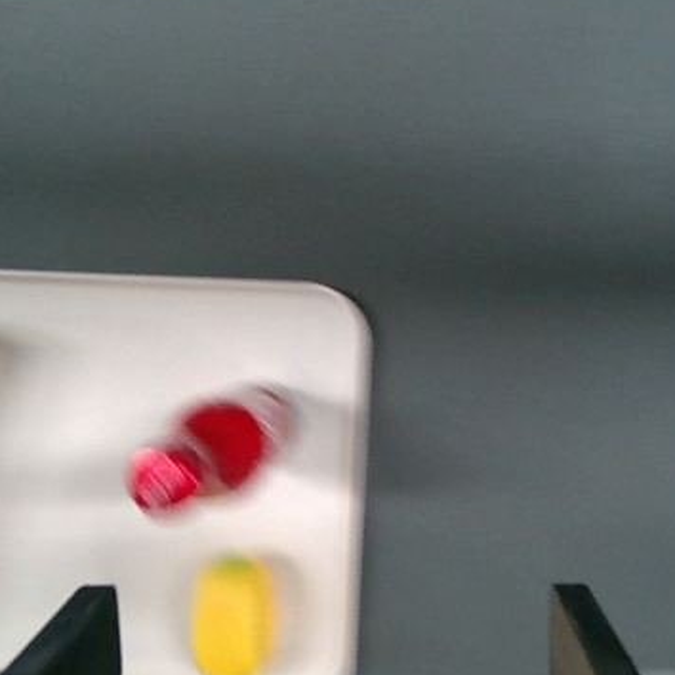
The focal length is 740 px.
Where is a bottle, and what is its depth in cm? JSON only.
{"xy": [218, 445], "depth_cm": 37.6}
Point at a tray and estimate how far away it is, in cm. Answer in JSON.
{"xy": [79, 365], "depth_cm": 47.1}
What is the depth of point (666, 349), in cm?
46.1
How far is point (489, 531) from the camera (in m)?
0.462
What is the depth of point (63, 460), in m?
0.470
